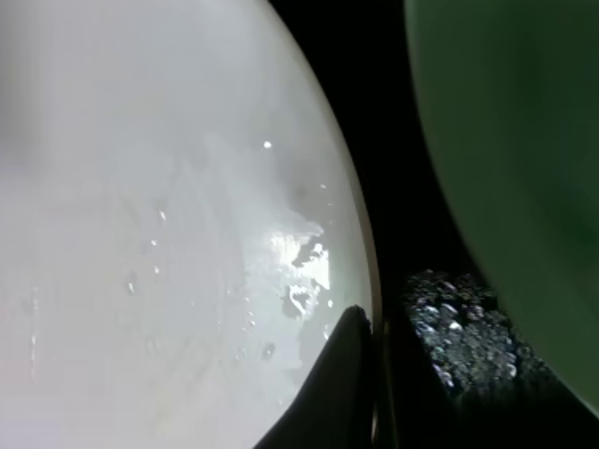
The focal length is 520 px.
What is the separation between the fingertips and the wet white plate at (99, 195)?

Estimated at 72 mm.

